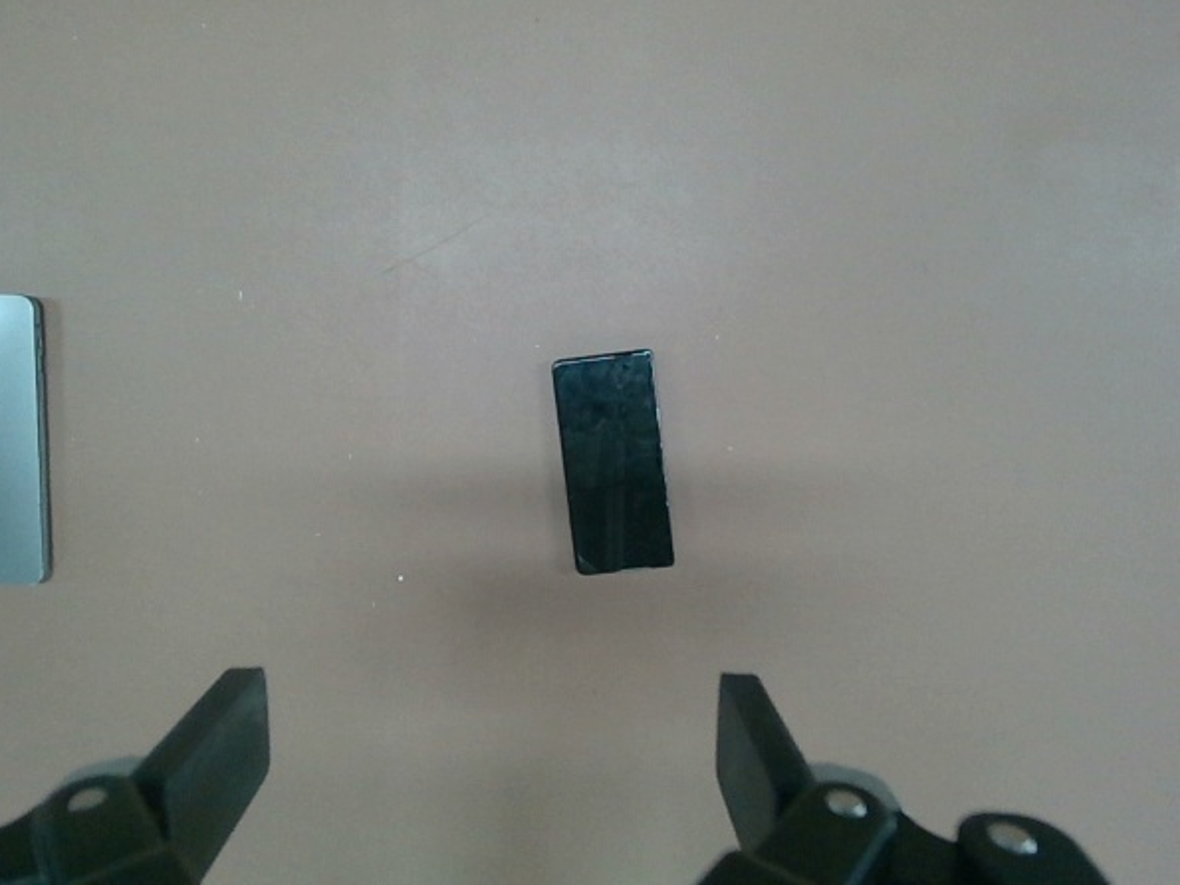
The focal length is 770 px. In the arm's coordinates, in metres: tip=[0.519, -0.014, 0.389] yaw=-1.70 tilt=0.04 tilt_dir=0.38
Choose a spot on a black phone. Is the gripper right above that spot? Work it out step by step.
Black phone: pixel (605, 393)
Where the gripper would land: (540, 449)
Error right in the picture ≈ 0.047 m
Error up in the picture ≈ 0.040 m
Picture right, in the arm's axes = (cos(yaw), sin(yaw)) = (cos(-1.70), sin(-1.70)) = (-0.129, -0.992)
Picture up, in the arm's axes = (-sin(yaw), cos(yaw)) = (0.992, -0.129)
Move = error right × picture right + error up × picture up = 0.047 × (-0.129, -0.992) + 0.040 × (0.992, -0.129) = (0.034, -0.052) m
Goal = tip + move = (0.519, -0.014) + (0.034, -0.052) = (0.553, -0.066) m
Length of the move = √(0.034² + (-0.052)²) = 0.062 m
Lined up (within 0.02 m)? 0.062 ≥ 0.02, so no
